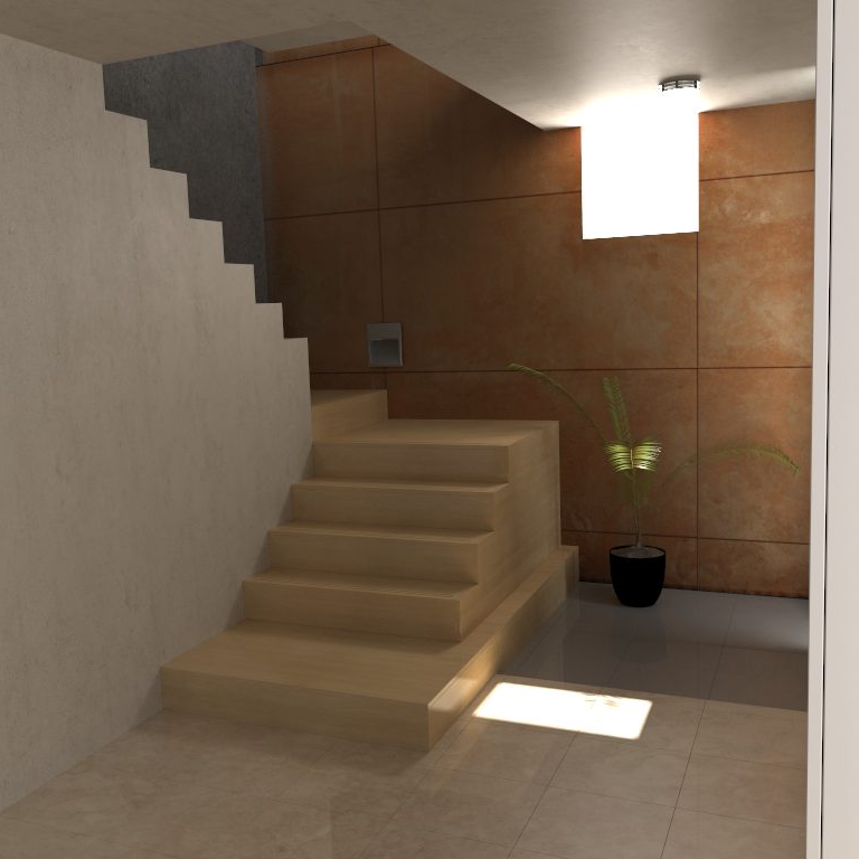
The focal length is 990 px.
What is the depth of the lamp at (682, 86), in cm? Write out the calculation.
Edge pixels: (659, 86), (700, 84)
Physical span ≈ 18.3 cm
Span in pixels = sqrt((700 - 659)^2 + (86 - 84)^2) = 41 px
Distance from the camera = focal length * physical span / span in pixels = 990 * 18.3 / 41 = 441.9 cm
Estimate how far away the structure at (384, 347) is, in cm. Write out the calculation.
Edge pixels: (384, 323), (384, 367)
Physical span ≈ 26.7 cm
Span in pixels = 367 - 323 = 44 px
Distance from the camera = focal length * physical span / span in pixels = 990 * 26.7 / 44 = 600.8 cm
